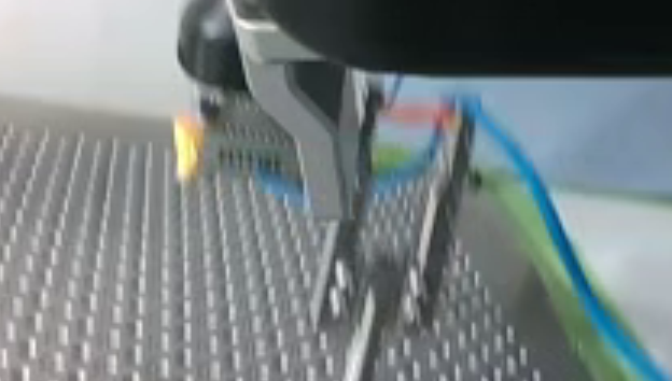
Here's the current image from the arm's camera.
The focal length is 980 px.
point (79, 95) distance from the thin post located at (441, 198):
37.8 inches
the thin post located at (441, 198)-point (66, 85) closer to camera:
the thin post located at (441, 198)
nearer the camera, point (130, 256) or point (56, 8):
point (130, 256)
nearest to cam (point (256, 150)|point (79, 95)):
point (256, 150)
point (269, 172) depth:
17.3 inches
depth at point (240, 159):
17.2 inches
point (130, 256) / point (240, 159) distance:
3.8 inches
